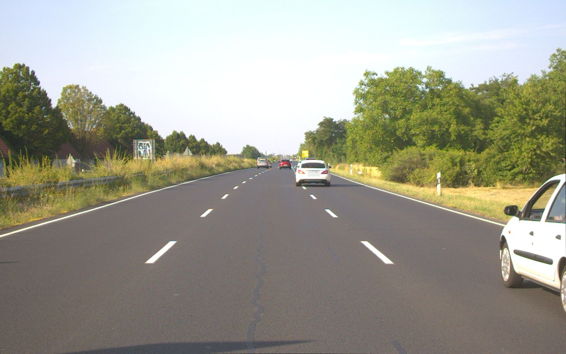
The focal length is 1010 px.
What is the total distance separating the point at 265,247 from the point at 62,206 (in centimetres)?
1202

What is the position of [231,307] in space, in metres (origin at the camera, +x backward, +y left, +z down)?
(-10.67, 0.53, 1.40)

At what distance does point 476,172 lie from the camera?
67454 mm

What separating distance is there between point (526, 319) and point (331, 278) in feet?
11.9

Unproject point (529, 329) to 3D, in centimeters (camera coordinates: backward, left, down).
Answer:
(-929, -228, 142)

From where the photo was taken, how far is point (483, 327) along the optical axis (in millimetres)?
9306

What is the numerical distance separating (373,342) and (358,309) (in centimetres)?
193

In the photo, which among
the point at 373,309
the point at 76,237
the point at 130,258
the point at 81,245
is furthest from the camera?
the point at 76,237

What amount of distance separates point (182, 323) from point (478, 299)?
11.5 feet

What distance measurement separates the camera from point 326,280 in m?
12.8

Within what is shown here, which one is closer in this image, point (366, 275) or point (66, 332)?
point (66, 332)

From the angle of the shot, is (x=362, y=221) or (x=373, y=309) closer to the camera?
(x=373, y=309)

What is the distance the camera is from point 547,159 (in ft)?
215

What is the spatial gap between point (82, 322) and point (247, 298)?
86.5 inches

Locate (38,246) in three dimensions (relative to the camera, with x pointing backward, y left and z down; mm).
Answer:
(-17694, 4256, 1273)

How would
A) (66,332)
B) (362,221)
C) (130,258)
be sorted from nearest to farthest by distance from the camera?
(66,332), (130,258), (362,221)

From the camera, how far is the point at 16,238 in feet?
63.0

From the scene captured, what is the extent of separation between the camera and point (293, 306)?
10.6 m

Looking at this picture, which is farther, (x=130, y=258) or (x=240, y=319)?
(x=130, y=258)

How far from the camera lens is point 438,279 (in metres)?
13.1

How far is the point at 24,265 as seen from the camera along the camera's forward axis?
14.6m

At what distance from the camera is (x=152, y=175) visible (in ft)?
161

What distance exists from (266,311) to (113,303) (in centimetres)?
172
